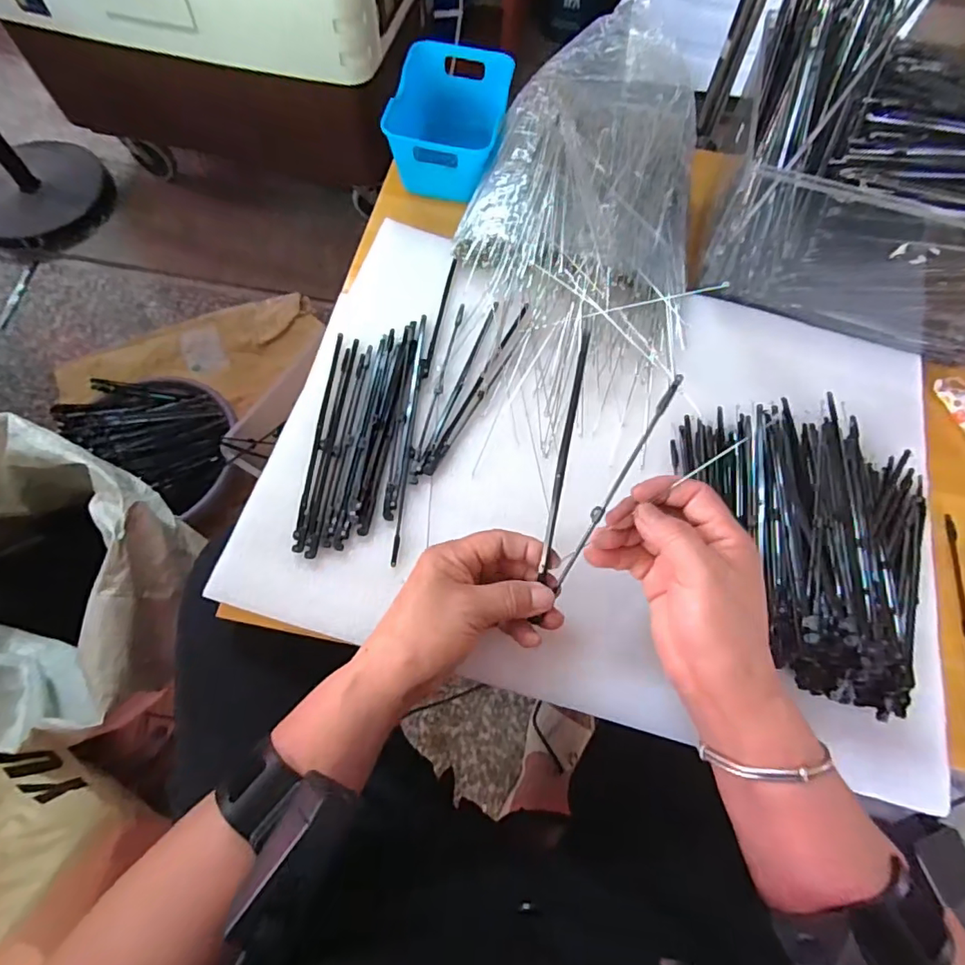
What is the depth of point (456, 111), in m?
0.499
